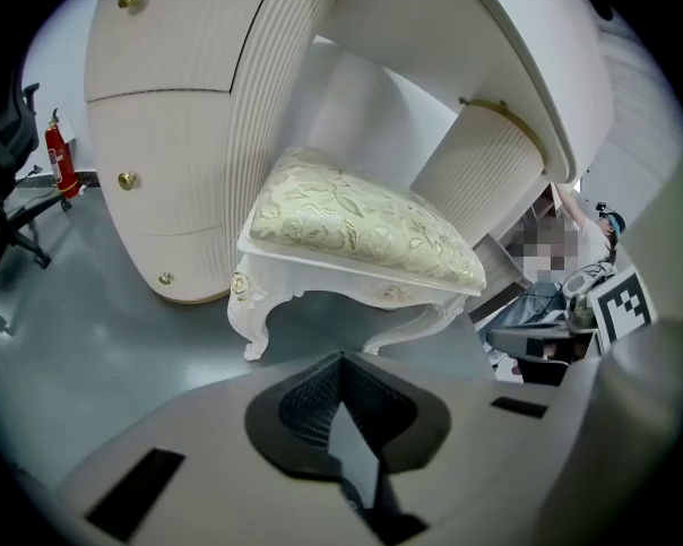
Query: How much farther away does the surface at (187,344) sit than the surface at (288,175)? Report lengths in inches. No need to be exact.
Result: 6
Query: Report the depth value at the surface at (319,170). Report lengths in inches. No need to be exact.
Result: 6
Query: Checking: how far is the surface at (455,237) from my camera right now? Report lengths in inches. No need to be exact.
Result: 9
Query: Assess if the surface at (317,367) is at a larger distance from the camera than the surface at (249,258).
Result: no
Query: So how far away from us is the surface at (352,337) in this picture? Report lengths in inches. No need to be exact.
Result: 20
